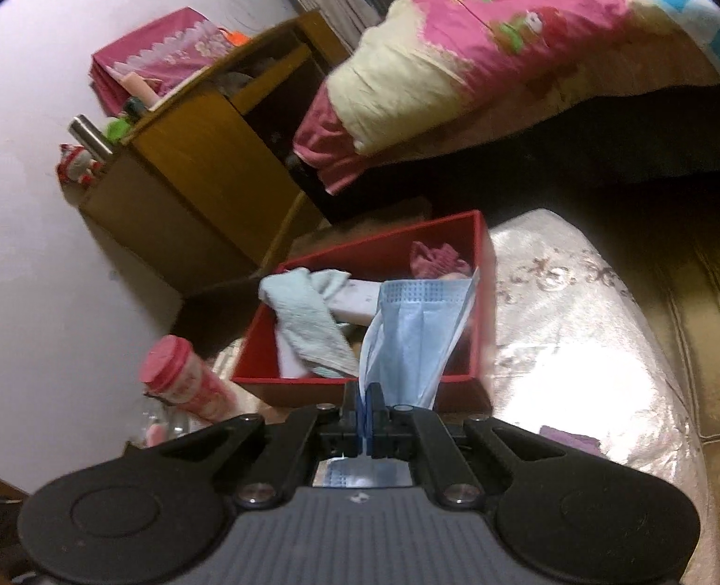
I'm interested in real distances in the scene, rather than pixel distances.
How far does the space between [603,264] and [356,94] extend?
0.386 metres

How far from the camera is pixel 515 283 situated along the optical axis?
33.8cm

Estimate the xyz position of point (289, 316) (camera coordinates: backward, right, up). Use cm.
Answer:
(-36.7, -7.6, -2.5)

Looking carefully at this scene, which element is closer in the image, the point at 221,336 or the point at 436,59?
the point at 436,59

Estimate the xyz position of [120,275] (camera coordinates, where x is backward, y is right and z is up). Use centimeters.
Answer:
(-95.4, -79.1, 6.6)

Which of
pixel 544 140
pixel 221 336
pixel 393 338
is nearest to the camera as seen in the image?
pixel 393 338

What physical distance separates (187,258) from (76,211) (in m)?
0.449

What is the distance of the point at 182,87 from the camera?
2.327 feet

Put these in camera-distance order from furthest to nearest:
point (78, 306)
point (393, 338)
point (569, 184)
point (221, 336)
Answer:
point (221, 336), point (78, 306), point (569, 184), point (393, 338)

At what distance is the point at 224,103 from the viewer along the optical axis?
84.0 centimetres

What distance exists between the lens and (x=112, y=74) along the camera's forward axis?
0.814m

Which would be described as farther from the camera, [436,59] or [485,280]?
[436,59]

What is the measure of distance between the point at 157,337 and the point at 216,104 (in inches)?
30.66

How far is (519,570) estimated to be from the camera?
3.4 cm

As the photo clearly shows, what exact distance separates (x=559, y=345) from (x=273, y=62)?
50.64 inches

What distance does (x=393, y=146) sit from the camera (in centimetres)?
47.0

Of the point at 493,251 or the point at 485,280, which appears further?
the point at 493,251

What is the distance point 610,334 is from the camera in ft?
0.812

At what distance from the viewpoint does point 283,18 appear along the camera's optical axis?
1.929 meters

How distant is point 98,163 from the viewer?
81.6 cm

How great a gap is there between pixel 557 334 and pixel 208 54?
1.645 metres

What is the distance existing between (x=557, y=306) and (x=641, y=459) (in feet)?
0.544

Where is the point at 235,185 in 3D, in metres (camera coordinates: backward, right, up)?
(-0.864, -0.333, 0.290)
